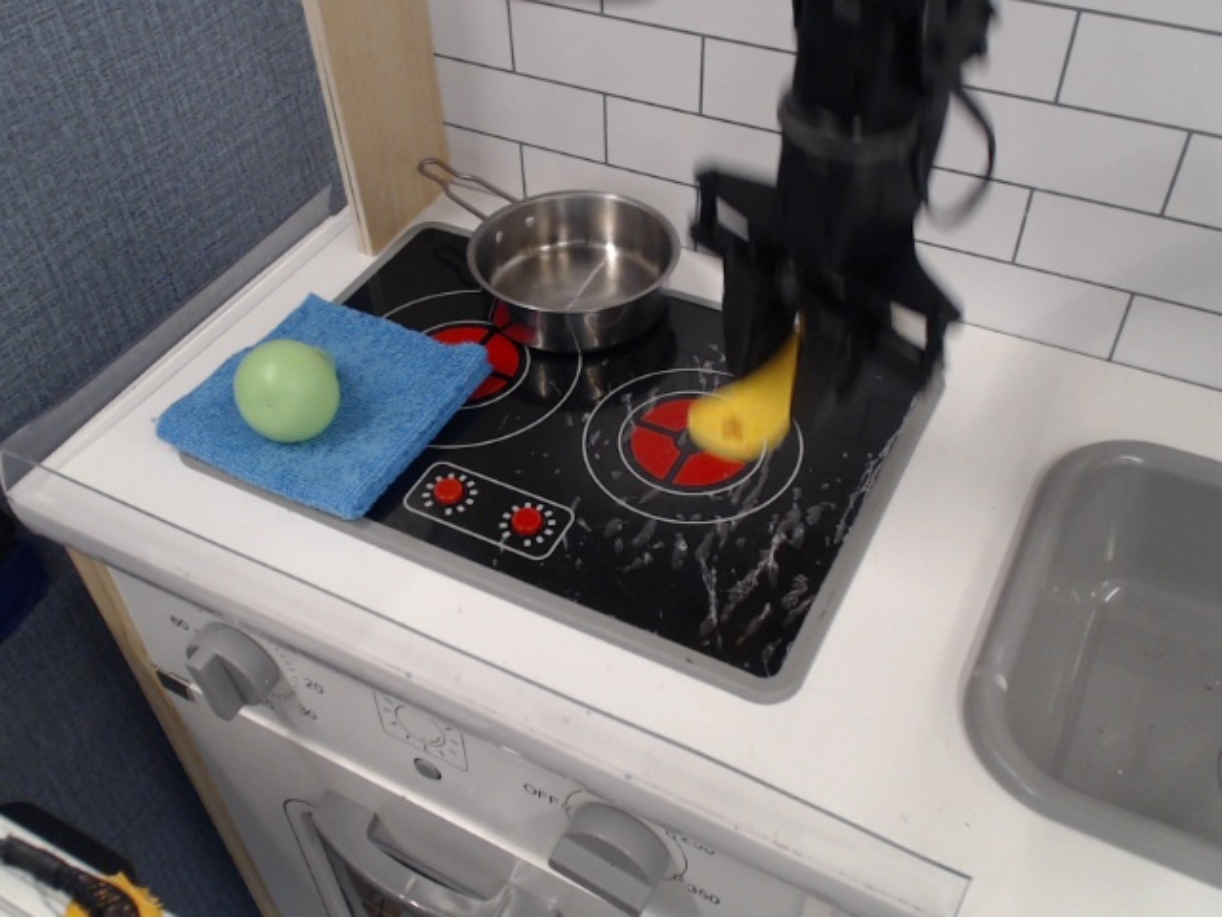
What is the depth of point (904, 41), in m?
0.306
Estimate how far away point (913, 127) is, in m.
0.332
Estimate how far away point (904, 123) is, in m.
0.333
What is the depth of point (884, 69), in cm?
30.8
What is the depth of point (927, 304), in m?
0.349
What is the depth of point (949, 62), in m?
0.316
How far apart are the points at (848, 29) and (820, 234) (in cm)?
6.4
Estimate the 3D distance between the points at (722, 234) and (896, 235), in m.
0.060
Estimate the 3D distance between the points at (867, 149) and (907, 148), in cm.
1.6
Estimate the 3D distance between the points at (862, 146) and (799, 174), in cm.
2.6
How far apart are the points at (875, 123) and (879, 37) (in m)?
0.025
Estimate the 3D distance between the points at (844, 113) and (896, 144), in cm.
1.7
